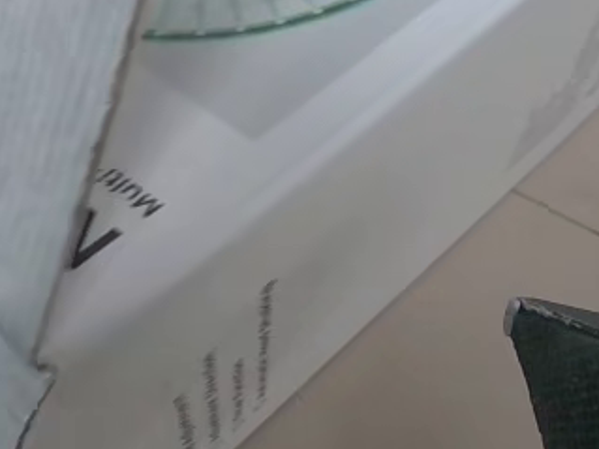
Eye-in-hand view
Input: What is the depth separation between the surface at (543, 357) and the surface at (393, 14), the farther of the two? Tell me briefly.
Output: About 1.4 inches further away.
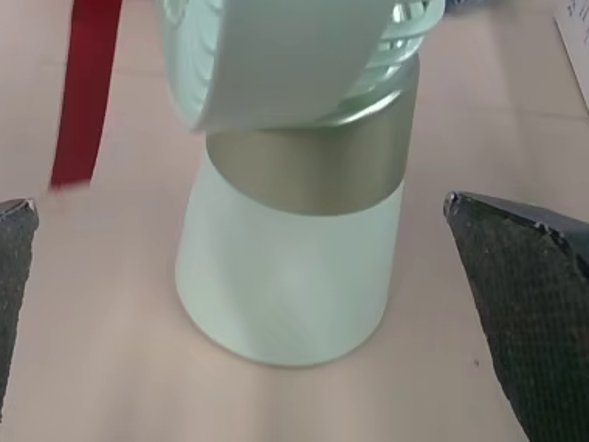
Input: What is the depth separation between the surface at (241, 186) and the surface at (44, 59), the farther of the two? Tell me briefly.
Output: About 5.4 inches further away.
